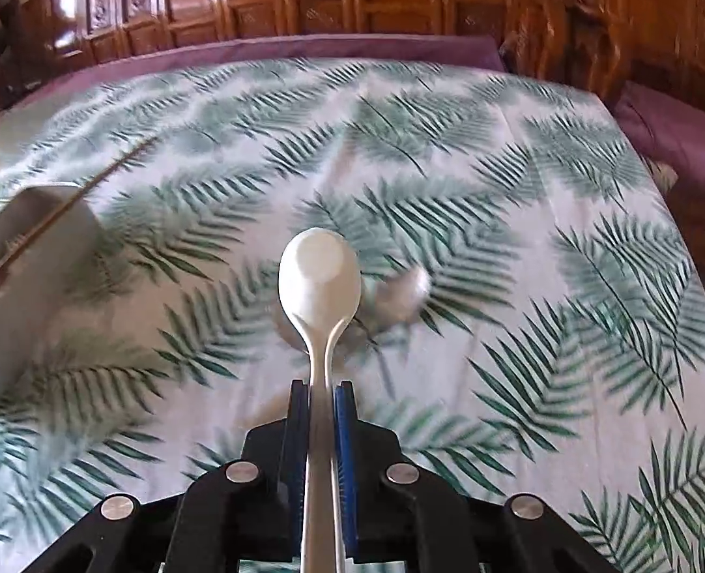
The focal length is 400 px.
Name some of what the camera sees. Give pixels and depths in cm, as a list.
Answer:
- white spoon (320, 280): 14.5 cm

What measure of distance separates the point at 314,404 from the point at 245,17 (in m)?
1.37

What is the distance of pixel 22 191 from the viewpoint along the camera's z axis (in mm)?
296

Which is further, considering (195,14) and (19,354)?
(195,14)

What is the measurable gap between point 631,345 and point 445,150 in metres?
0.25

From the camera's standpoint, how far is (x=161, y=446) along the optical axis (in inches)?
7.74

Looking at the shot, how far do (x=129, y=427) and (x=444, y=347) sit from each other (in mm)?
197

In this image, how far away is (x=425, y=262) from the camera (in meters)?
0.28

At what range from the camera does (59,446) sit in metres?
0.19

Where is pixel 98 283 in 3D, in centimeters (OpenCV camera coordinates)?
(-20.5, -0.3, 28.0)

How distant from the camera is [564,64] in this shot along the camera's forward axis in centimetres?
54.7

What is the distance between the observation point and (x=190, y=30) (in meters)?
1.12

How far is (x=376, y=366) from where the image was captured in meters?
0.23

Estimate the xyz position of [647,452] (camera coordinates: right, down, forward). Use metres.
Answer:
(0.182, 0.098, 0.179)

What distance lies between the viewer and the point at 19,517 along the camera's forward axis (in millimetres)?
155

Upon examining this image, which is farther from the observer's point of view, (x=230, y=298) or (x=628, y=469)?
(x=230, y=298)

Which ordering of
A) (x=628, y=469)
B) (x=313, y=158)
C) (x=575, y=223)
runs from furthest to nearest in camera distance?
(x=313, y=158) → (x=575, y=223) → (x=628, y=469)

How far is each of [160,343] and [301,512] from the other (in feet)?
0.68
